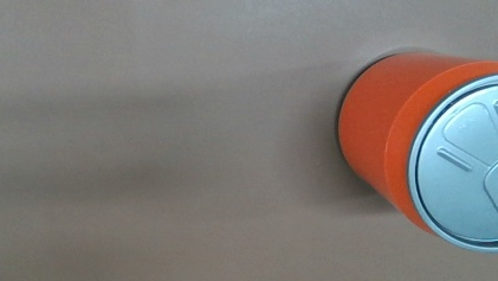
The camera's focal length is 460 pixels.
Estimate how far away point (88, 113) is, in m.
0.610
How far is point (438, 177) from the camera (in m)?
0.408
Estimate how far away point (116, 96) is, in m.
0.605
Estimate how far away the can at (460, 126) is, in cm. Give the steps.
Real size ≈ 17.0 cm
Edges: (447, 239), (468, 58)
Apparent size = √((468 - 447)² + (239 - 58)²) = 182 px
Depth = focal length · real size / apparent size = 460 · 17.0 / 182 = 43.0 cm
